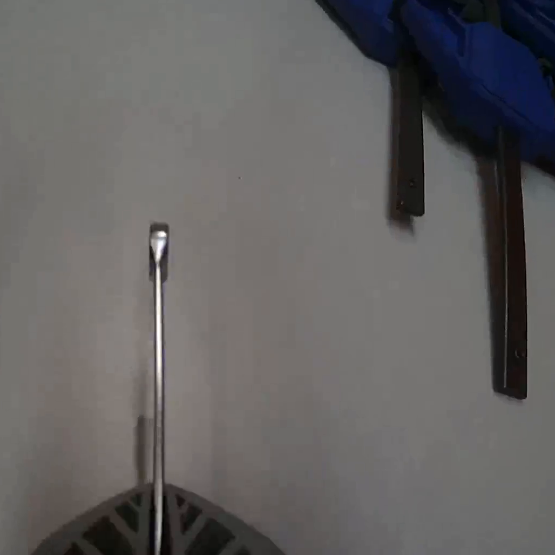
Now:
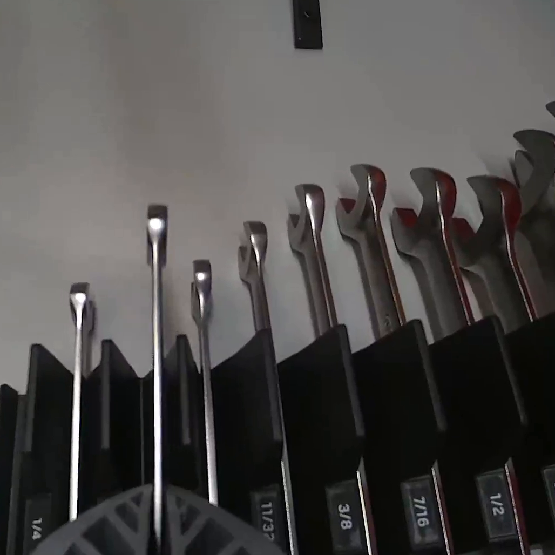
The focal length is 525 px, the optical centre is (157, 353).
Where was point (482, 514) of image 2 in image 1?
out of view
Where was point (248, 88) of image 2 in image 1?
[441, 443]
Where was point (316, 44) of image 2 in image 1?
[519, 393]
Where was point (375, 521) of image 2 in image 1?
out of view
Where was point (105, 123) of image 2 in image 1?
[267, 449]
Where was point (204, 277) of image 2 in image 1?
out of view
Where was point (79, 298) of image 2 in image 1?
out of view
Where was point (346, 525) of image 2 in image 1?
out of view
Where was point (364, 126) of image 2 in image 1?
out of view
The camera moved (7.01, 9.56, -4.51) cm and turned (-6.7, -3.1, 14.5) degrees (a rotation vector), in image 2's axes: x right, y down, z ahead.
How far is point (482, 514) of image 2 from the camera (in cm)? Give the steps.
Same point in image 1: out of view, so can't triangulate
Estimated depth: about 11.5 cm
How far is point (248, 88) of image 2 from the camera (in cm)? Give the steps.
Same point in image 1: (441, 443)
Lens distortion: too large to triangulate
Estimated depth: about 21.3 cm
